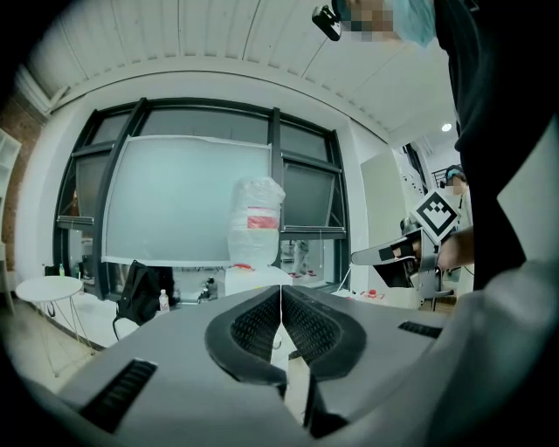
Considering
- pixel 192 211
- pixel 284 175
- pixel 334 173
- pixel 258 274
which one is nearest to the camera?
pixel 258 274

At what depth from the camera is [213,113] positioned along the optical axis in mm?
1312

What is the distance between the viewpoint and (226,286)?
0.51 metres

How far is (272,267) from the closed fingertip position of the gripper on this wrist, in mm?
685

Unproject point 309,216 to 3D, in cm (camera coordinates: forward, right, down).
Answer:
(161.5, 35.6, -7.3)

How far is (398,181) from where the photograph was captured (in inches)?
40.12

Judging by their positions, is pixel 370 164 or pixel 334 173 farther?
pixel 334 173

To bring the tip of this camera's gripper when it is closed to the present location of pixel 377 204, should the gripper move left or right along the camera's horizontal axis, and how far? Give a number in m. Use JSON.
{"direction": "right", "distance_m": 1.051}

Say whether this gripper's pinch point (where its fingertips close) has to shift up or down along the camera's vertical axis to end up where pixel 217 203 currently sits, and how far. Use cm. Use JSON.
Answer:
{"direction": "up", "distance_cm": 22.8}

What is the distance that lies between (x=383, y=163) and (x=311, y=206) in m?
0.98

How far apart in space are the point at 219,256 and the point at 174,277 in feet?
1.69

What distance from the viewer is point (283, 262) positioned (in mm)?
1748

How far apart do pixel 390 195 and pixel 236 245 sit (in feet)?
4.84

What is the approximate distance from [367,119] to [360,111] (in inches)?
8.32

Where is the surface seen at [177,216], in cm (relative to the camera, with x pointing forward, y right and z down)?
(104.3, -96.2, -4.6)

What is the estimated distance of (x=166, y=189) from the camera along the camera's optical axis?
3.326 feet

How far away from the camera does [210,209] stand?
45.76 inches

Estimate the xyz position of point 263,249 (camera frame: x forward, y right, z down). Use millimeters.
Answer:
(627, -86, 133)

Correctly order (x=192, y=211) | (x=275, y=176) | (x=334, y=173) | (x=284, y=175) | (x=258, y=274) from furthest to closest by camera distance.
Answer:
(x=334, y=173), (x=284, y=175), (x=275, y=176), (x=192, y=211), (x=258, y=274)

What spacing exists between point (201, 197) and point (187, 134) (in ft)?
2.80

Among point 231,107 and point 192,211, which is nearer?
point 192,211

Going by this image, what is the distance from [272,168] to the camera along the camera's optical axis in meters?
1.33

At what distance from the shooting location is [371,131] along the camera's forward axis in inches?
74.05

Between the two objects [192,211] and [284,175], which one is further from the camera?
[284,175]

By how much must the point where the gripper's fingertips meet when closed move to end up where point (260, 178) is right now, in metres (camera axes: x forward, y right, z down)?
(0.533, -0.111, -0.273)

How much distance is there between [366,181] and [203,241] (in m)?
1.90

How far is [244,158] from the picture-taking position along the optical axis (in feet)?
4.36
